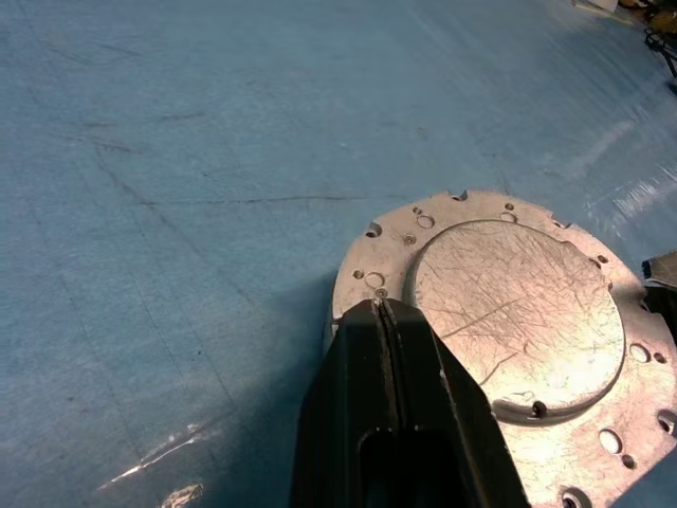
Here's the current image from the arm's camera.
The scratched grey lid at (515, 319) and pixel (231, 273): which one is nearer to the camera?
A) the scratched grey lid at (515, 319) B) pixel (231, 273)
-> A) the scratched grey lid at (515, 319)
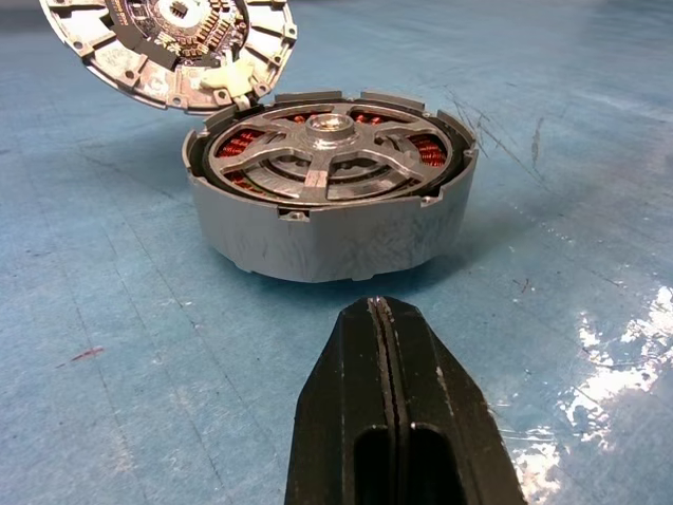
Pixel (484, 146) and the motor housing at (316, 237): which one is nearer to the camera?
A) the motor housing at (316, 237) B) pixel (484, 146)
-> A) the motor housing at (316, 237)
